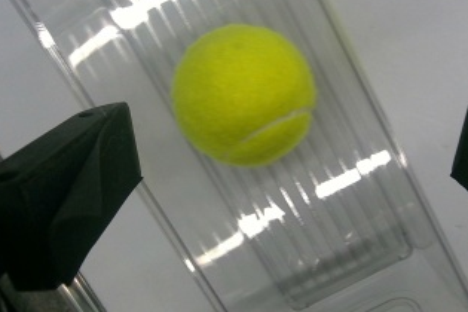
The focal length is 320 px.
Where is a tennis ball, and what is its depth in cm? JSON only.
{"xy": [244, 85], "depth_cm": 12.9}
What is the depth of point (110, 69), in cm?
18.7
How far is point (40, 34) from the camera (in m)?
0.183
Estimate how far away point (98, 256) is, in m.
0.205
